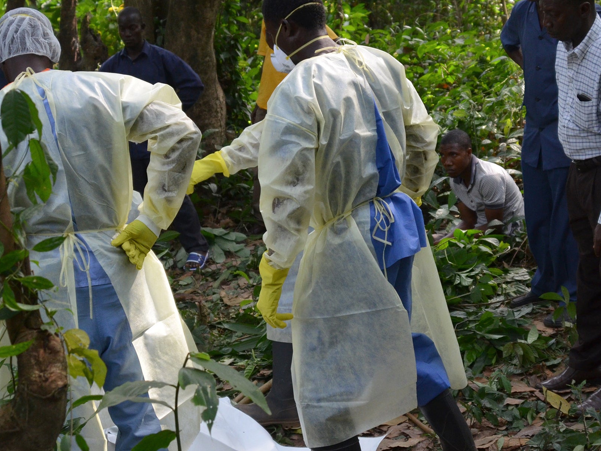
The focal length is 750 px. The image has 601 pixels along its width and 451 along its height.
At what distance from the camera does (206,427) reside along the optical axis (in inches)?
131

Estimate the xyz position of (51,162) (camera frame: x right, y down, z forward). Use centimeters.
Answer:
(-51, -13, 154)

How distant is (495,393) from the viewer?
11.2 feet

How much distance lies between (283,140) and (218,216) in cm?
418

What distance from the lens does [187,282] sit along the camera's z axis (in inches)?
213

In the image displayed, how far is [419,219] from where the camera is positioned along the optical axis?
9.26 ft

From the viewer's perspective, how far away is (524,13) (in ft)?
14.0

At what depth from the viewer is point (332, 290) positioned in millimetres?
2543

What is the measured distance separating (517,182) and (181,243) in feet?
8.63

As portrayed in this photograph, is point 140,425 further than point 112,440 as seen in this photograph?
No

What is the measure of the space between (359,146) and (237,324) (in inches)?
79.9

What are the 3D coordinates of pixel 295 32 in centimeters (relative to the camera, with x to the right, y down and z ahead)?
(-2, -69, 266)

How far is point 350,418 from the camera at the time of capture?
2519 mm

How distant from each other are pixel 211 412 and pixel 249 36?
709 cm

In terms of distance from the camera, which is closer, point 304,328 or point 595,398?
point 304,328

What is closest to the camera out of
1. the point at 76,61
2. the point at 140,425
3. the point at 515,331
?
the point at 140,425

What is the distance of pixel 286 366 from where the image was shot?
3589 mm

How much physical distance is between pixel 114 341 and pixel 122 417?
25 centimetres

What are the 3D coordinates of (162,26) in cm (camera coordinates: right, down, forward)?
(-129, -185, 694)

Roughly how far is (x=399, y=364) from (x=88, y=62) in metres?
5.70

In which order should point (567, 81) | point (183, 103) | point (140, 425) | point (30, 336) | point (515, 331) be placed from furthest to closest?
1. point (183, 103)
2. point (515, 331)
3. point (567, 81)
4. point (140, 425)
5. point (30, 336)

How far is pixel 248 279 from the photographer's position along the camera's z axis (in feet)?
15.3
